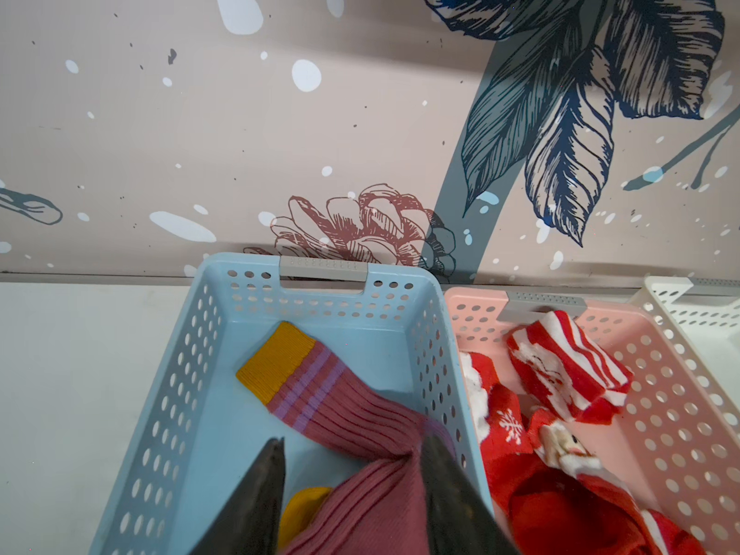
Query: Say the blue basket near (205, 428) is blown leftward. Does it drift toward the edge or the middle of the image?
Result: the edge
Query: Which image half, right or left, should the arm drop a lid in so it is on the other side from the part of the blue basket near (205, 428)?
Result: right
